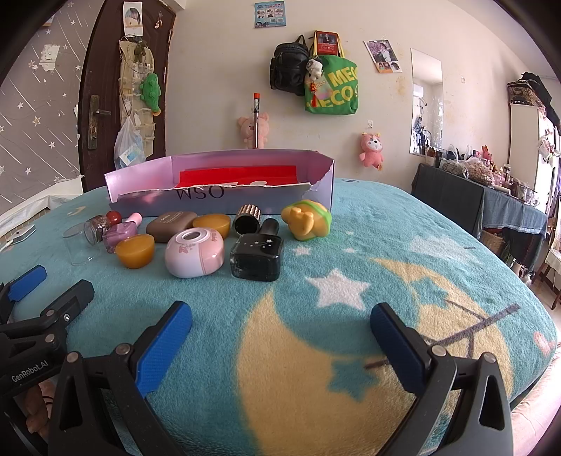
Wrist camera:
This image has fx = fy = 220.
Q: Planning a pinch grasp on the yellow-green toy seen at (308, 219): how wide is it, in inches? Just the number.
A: 1.6
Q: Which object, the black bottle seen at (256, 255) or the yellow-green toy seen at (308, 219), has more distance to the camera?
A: yellow-green toy
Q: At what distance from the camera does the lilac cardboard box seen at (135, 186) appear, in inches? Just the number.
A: 11.7
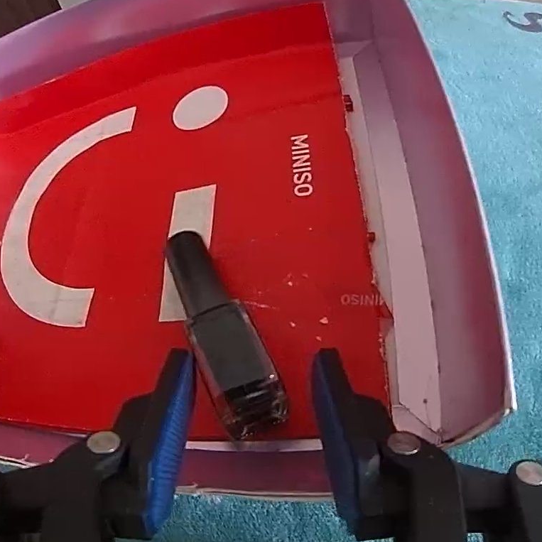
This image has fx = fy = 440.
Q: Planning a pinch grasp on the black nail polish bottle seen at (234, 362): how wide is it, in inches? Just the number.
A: 0.8
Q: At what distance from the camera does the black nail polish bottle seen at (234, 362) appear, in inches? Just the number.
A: 4.7
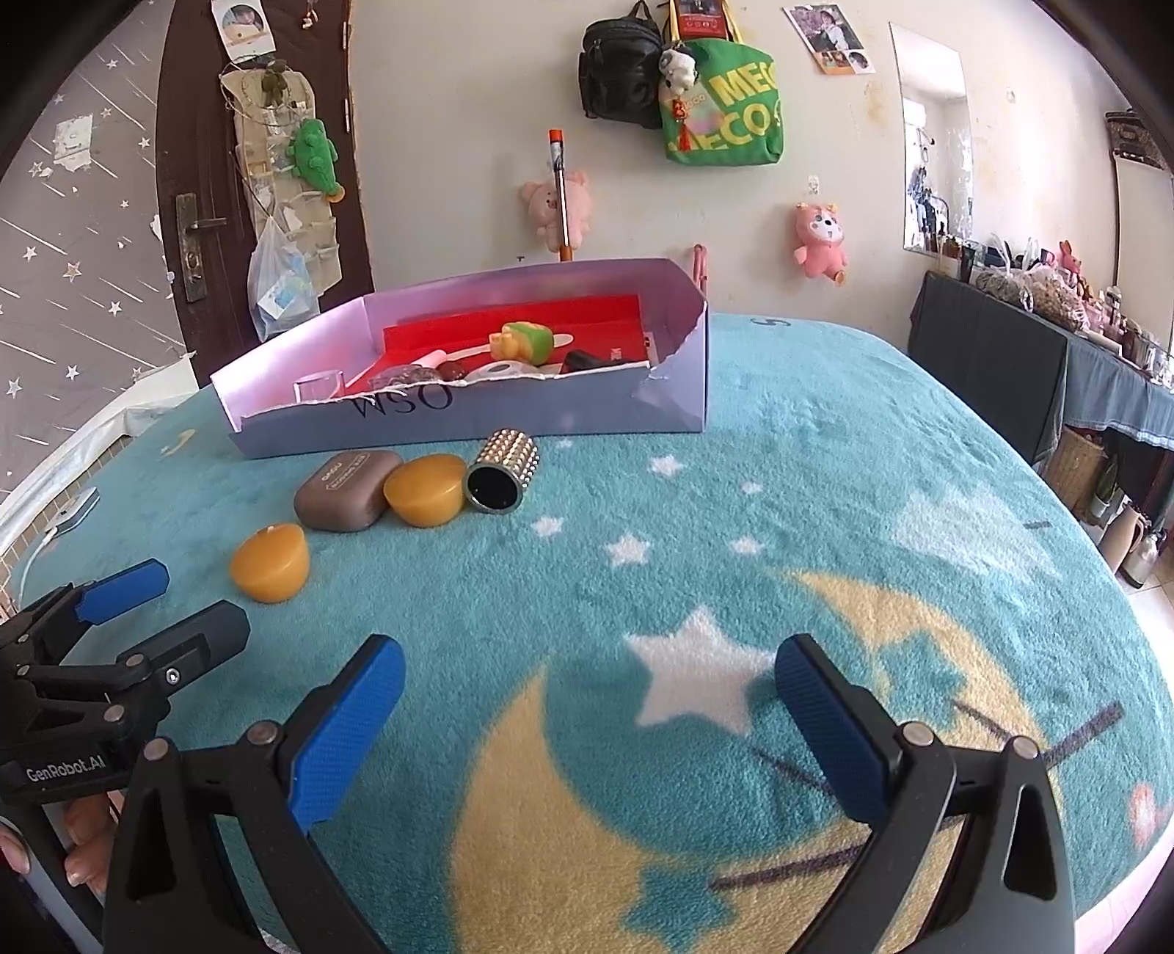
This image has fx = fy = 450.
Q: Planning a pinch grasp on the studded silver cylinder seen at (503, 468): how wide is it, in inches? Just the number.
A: 0.9
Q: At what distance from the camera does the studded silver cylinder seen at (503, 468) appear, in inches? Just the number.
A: 6.6
